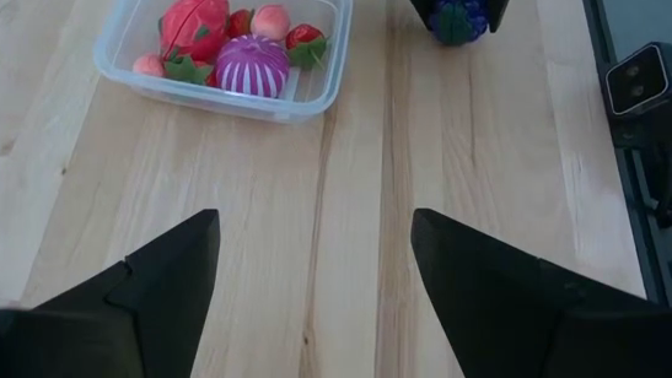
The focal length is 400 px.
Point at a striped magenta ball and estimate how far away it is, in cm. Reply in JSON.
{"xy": [252, 60], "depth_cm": 28.3}
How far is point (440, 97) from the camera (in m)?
0.328
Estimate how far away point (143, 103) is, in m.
0.319
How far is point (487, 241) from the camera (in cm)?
8.2
